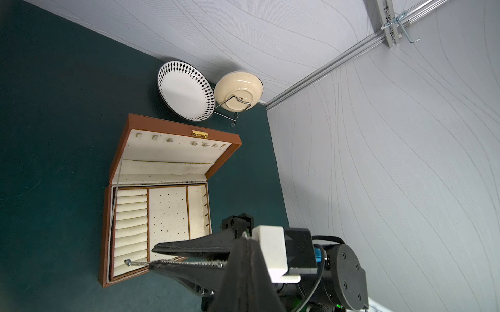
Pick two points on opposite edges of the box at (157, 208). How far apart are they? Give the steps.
Physical span ≈ 28.7 cm
Opposite edges: (135, 276), (186, 125)
Span in pixels = √((186 - 135)² + (276 - 125)²) = 159 px
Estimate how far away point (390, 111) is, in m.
0.613
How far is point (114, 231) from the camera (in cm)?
33.0
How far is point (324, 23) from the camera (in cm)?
57.5
